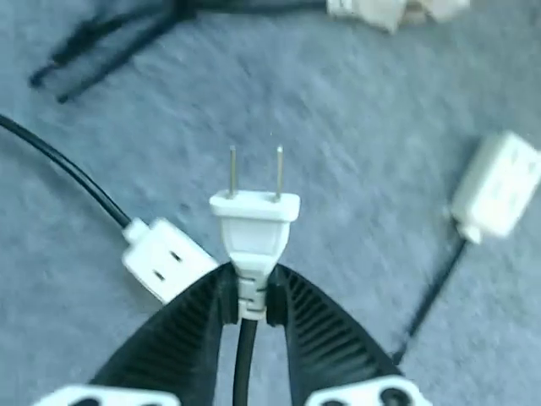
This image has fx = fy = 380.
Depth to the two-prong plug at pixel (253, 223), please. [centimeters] 10
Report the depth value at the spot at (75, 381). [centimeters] 20
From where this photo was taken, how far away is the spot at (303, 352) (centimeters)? 9
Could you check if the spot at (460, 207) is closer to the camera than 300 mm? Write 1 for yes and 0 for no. 1
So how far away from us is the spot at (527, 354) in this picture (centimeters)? 23
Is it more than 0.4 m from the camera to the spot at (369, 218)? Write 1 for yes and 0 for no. 0
